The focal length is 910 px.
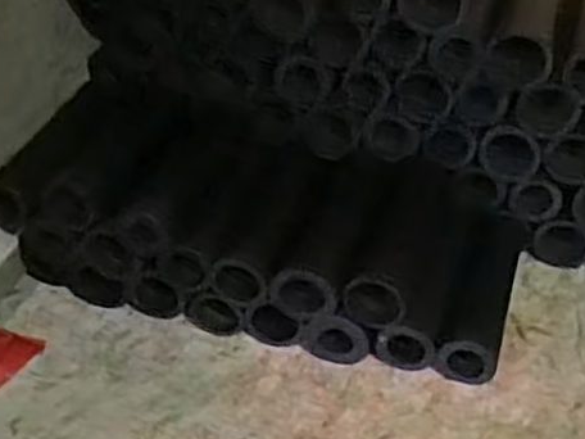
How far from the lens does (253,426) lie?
2.407 feet

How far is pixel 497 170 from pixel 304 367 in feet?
0.820

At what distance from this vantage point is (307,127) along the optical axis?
2.889 ft

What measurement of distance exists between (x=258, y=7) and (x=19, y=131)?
0.823 feet

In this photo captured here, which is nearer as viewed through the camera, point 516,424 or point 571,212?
point 516,424

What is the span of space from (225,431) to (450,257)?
0.248 m

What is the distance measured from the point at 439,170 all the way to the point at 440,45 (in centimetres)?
13.5

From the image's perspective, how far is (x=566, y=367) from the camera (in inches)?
30.00

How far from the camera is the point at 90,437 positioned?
740 mm

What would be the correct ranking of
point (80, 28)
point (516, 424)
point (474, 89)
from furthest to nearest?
point (80, 28), point (474, 89), point (516, 424)

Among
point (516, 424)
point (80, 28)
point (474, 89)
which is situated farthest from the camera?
point (80, 28)

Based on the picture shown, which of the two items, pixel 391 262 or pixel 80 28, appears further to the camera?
pixel 80 28

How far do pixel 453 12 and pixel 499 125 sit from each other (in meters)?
0.114

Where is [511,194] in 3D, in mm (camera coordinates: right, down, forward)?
(204, -23, 841)

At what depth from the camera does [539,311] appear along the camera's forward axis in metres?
0.818

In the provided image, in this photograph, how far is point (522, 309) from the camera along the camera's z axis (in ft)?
2.697

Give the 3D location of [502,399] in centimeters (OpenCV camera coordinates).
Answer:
(17.1, 14.7, 73.7)

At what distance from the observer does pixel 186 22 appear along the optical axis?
0.839m

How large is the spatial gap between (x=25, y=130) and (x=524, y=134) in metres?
0.457

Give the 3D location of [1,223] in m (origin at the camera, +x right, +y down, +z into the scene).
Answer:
(-0.261, 0.004, 0.840)

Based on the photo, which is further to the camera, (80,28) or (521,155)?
(80,28)

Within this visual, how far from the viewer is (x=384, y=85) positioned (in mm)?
827

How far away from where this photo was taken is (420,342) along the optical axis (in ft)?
2.469
